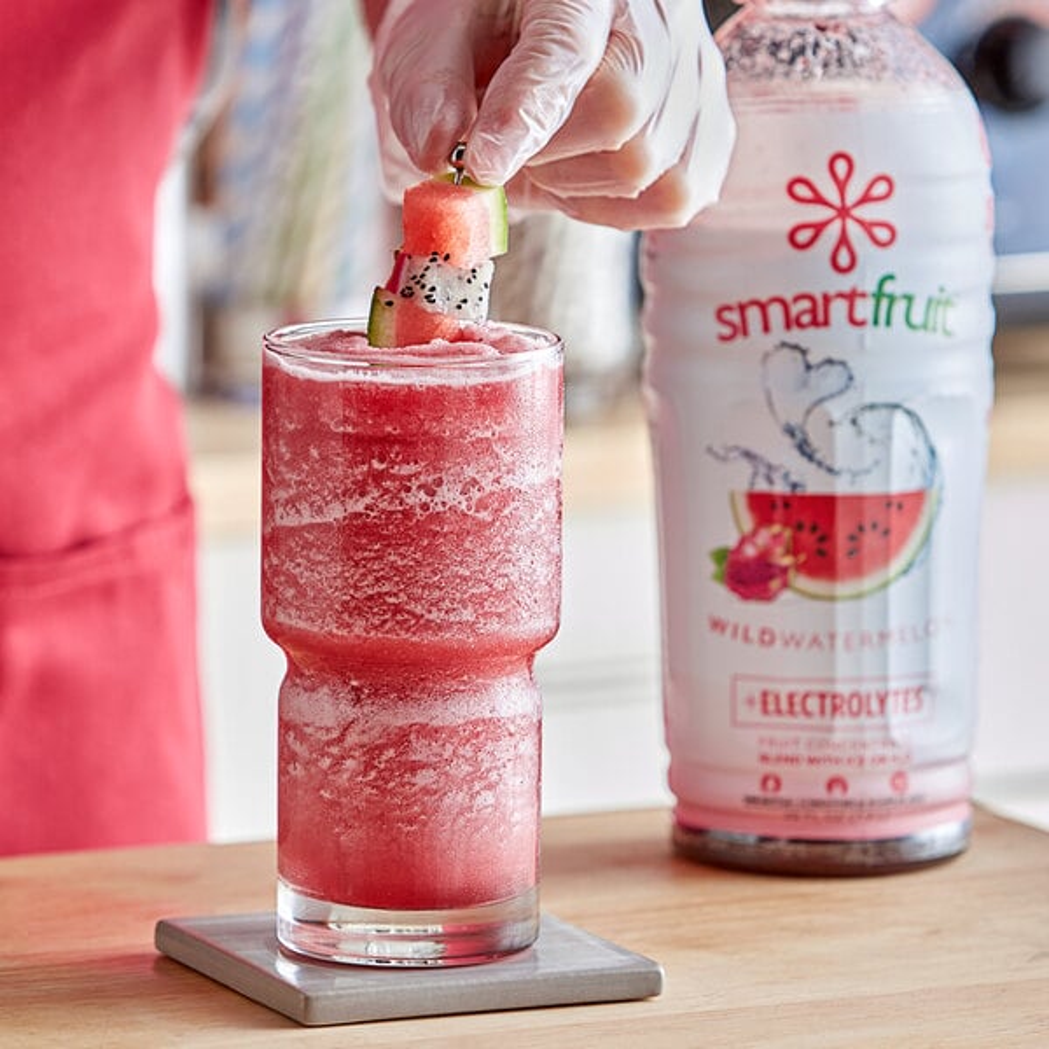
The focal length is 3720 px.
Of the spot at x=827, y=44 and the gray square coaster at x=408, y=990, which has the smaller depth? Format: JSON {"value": "gray square coaster at x=408, y=990"}
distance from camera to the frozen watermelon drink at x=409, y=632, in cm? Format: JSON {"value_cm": 91.6}
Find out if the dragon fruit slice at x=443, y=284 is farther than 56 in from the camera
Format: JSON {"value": false}
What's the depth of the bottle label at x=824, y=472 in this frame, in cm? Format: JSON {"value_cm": 104.6}
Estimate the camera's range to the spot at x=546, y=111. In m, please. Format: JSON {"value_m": 0.962}
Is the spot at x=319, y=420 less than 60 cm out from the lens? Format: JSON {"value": false}
